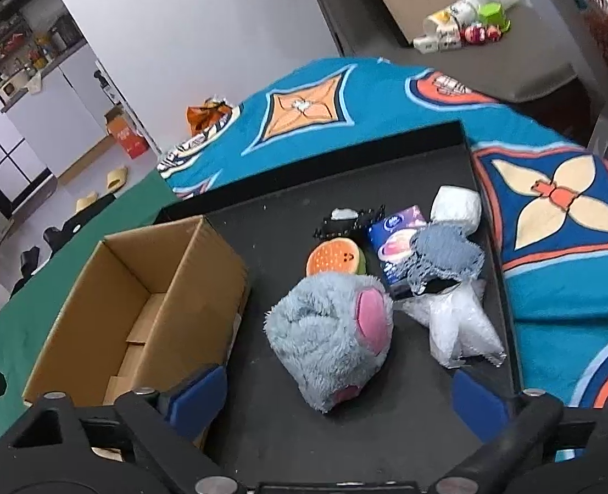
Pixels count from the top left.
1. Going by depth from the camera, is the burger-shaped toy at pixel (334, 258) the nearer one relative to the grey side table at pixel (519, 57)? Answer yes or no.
Yes.
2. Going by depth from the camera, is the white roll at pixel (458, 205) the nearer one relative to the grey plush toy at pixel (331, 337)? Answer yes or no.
No.
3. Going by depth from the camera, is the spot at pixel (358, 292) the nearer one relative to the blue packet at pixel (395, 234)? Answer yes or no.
Yes.
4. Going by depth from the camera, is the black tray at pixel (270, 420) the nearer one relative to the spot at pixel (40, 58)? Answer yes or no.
Yes.
